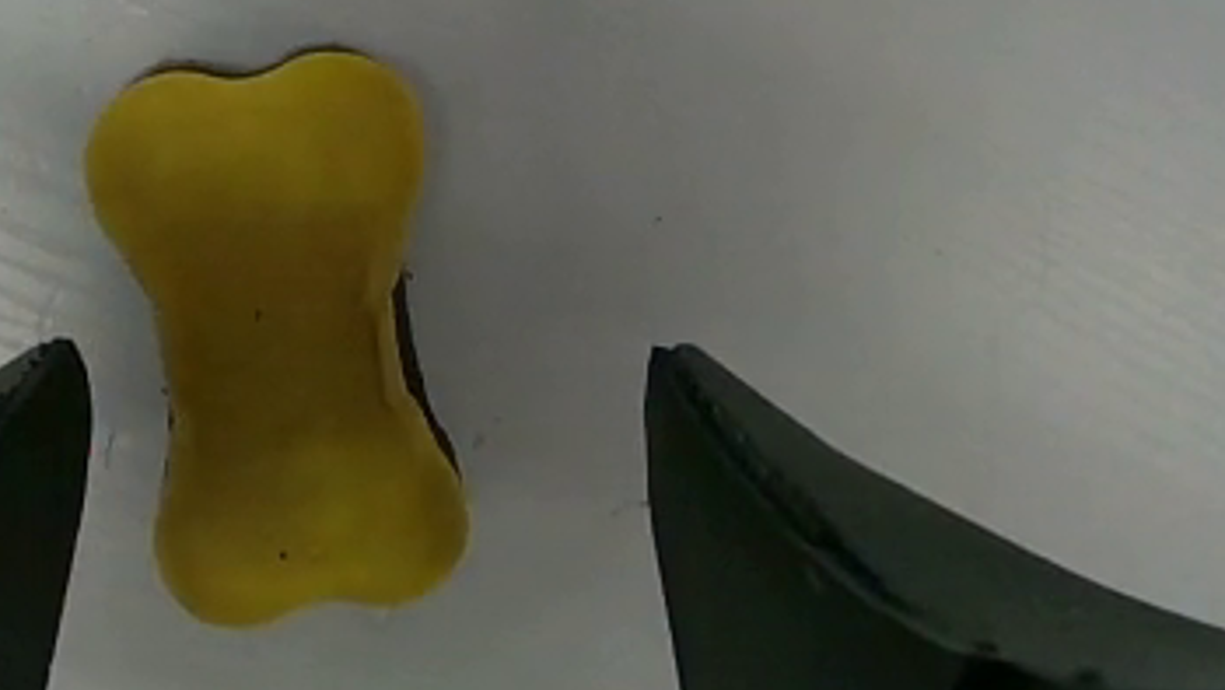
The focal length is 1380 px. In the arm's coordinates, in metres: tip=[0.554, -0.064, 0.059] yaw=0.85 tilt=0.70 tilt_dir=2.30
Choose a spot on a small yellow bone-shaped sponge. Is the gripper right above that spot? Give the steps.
Small yellow bone-shaped sponge: pixel (278, 334)
Spot straight below the gripper: (362, 332)
Gap right in the picture ≈ -0.010 m
Gap up in the picture ≈ -0.001 m
Picture right, in the arm's axes = (cos(yaw), sin(yaw)) = (cos(0.85), sin(0.85)) = (0.660, 0.751)
Picture up, in the arm's axes = (-sin(yaw), cos(yaw)) = (-0.751, 0.660)
Move = gap right × picture right + gap up × picture up = -0.010 × (0.660, 0.751) + (-0.001) × (-0.751, 0.660) = (-0.006, -0.008) m
Goal = tip + move = (0.554, -0.064) + (-0.006, -0.008) = (0.548, -0.072) m
Length of the move = √((-0.006)² + (-0.008)²) = 0.010 m
Lined up (within 0.02 m)? 0.010 < 0.02, so yes
